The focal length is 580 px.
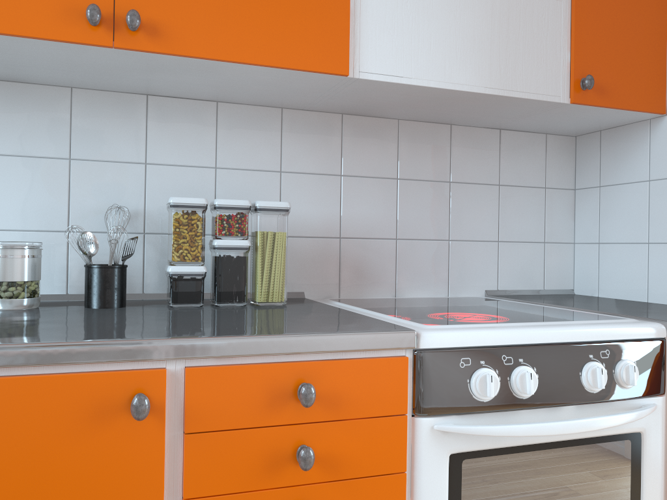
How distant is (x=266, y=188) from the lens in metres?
1.65

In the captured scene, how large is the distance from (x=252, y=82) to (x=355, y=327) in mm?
690

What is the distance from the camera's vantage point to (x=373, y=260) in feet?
5.77

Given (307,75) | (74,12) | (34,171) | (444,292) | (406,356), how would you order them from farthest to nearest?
(444,292) → (34,171) → (307,75) → (74,12) → (406,356)

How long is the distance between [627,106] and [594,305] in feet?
1.85

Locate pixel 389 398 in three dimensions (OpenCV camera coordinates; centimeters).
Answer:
(13, 28, 103)

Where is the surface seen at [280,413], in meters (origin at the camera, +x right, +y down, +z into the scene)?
(-0.06, 0.28, 0.97)

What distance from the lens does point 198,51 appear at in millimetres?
1232

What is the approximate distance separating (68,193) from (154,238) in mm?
240

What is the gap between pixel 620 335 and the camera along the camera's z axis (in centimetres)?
121

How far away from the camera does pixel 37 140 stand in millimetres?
1456

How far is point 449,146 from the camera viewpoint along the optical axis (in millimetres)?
1844

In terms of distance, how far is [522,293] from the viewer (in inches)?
75.8

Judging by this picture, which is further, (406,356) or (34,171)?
(34,171)

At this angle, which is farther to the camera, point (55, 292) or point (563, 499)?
point (55, 292)

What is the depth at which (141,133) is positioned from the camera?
1537 mm

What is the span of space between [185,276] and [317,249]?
460mm

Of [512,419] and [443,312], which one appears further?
[443,312]

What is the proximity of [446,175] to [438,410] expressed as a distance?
3.14ft

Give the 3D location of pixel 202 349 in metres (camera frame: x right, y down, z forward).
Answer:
(-0.18, 0.17, 0.93)

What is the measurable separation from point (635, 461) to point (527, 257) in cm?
83

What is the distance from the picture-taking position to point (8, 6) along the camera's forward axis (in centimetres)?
111

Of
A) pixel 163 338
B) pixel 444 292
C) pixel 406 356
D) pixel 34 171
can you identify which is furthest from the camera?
pixel 444 292
